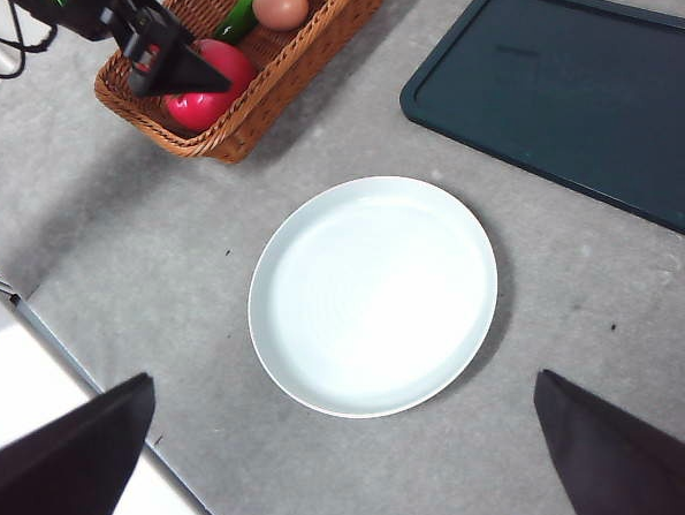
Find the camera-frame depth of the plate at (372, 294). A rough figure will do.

384 mm

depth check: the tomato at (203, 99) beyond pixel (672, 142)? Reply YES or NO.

YES

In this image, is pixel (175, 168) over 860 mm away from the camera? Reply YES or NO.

NO

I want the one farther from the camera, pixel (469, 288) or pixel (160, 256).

pixel (160, 256)

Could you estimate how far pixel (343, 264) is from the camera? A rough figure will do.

402 mm

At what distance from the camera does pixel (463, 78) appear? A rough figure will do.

441 mm

